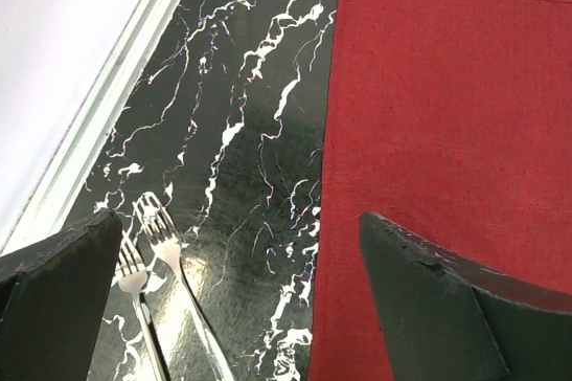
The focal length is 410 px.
Question: If you want to line up with the cloth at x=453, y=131, is it a left or a right move?
Answer: right

Question: In this picture, the silver metal fork at x=160, y=230 is left of the gripper or right?
Answer: left

Question: Ignoring left-right and up-down, how far ahead of the fingers along the gripper's axis is the silver metal fork at x=160, y=230?
Answer: 4.7 inches

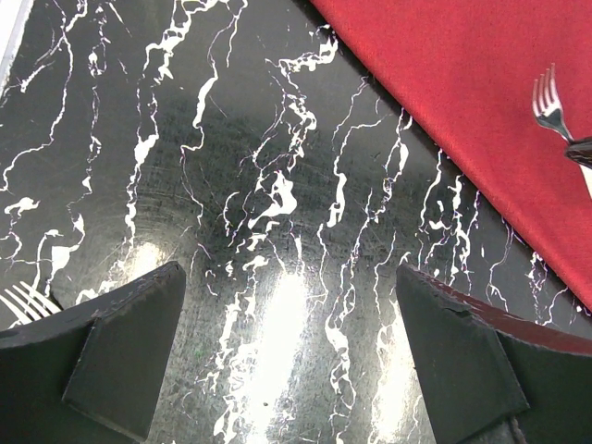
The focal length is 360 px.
Question: If you want to line up with the silver metal fork at x=548, y=110, is it a left or a right move?
Answer: right

Question: In this picture, the cloth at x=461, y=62 is left of the gripper or right?
Answer: right

Question: Ignoring left-right and up-down, how far ahead of the fingers along the gripper's axis is the cloth?
Answer: 11.6 inches

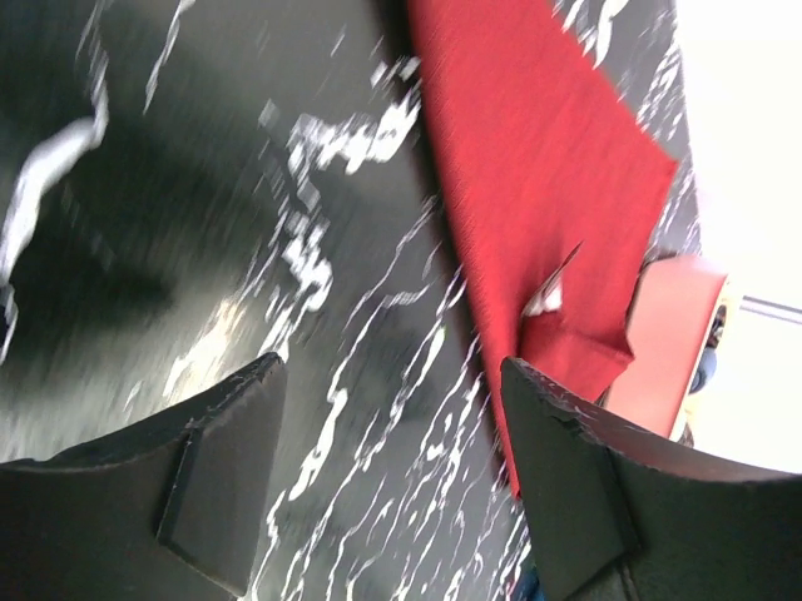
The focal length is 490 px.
Question: If you want to line up with the cloth at x=549, y=168, is it a left or a right move?
Answer: right

Question: Ignoring left-right and up-down, how far ahead of the fingers along the gripper's axis is the cloth at x=549, y=168?
Answer: 7.3 inches

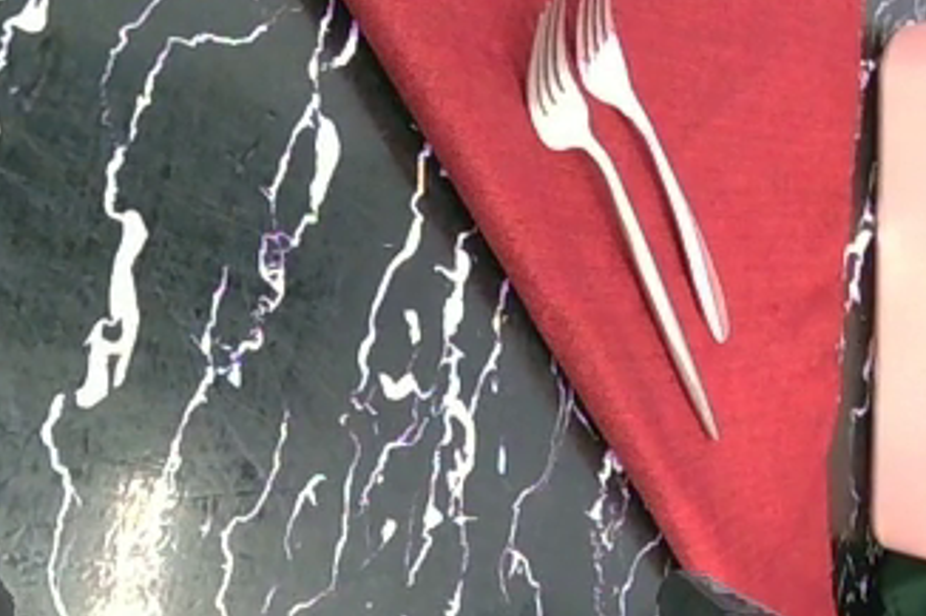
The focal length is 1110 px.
Question: If you want to line up with the fork at x=560, y=114, is it a left or a right move?
Answer: right

Question: Ignoring left-right and up-down, how far ahead of the fingers along the gripper's axis is the fork at x=560, y=114?
Answer: 10.4 inches

